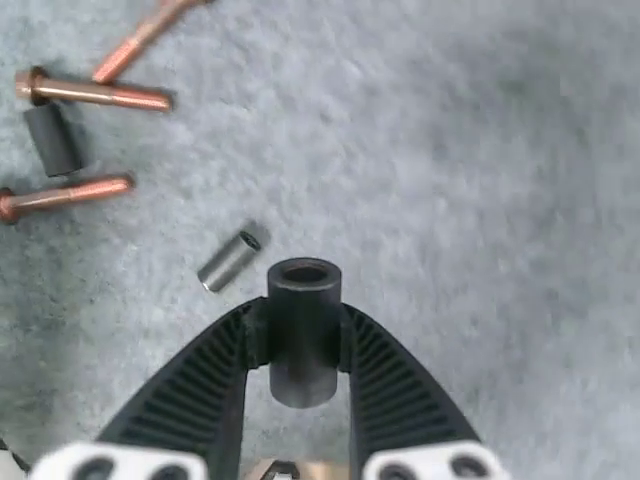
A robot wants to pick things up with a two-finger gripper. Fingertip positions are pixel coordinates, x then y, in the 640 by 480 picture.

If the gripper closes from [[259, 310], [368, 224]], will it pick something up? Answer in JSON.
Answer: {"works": false, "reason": "misses"}

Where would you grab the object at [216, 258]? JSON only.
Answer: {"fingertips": [[205, 235], [255, 283]]}

